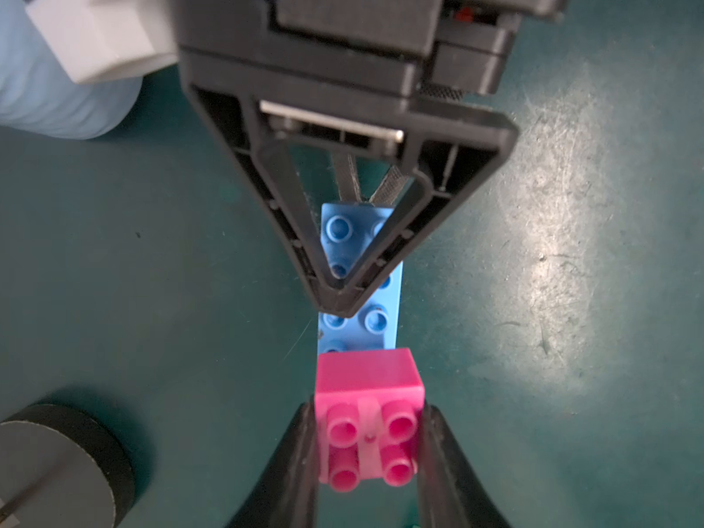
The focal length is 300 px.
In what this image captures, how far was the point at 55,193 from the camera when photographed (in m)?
0.20

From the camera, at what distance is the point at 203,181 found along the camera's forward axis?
0.19 meters

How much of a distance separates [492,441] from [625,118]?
207 mm

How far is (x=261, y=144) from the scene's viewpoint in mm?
65

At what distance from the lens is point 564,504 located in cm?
21.0

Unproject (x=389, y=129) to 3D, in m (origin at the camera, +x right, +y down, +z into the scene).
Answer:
(0.007, -0.024, 0.055)

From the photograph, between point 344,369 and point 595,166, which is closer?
point 344,369

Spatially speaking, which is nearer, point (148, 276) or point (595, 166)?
point (595, 166)

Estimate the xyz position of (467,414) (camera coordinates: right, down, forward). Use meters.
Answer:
(0.081, 0.098, 0.204)

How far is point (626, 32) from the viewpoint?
0.14m

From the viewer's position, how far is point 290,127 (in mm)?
62

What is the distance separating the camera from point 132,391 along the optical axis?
0.23 meters

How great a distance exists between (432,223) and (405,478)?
56 millimetres

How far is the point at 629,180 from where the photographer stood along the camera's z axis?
0.16 m

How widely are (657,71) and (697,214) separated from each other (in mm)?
80

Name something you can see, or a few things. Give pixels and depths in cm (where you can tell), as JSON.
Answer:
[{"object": "light blue brick", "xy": [359, 319]}, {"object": "pink brick", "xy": [368, 388], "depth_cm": 8.2}]

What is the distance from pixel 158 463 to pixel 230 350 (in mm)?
118

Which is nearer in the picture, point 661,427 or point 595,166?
point 595,166
